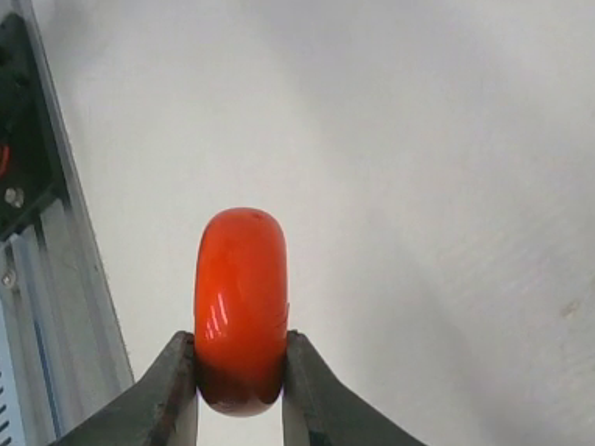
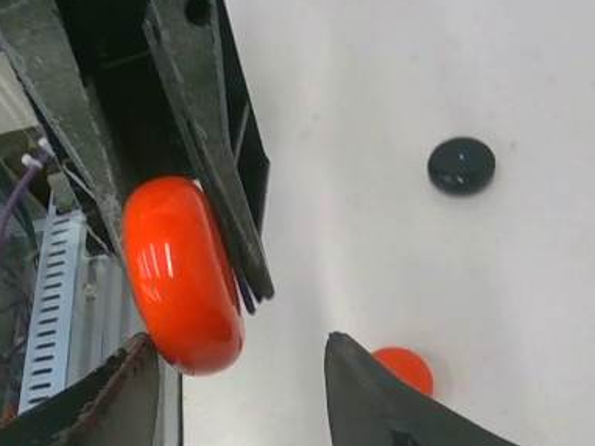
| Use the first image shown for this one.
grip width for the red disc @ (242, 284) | 0.020 meters |
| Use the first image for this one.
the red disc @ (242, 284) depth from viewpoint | 0.126 meters |
